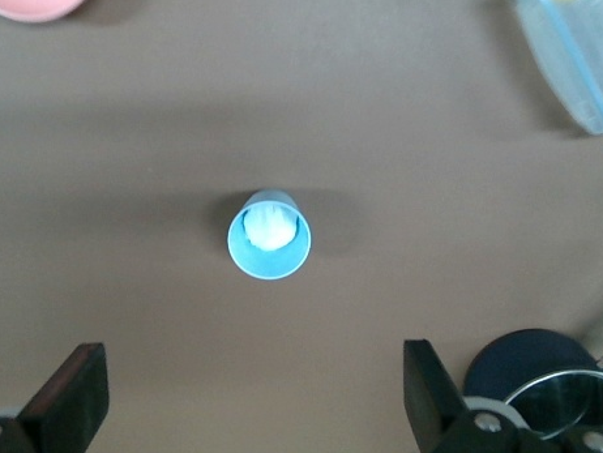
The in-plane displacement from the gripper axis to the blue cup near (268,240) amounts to 0.9 centimetres to the left and 6.2 centimetres down.
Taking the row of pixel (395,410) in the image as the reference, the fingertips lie above it.
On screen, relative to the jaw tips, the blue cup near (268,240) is higher.
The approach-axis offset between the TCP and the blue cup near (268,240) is 35.8 centimetres.
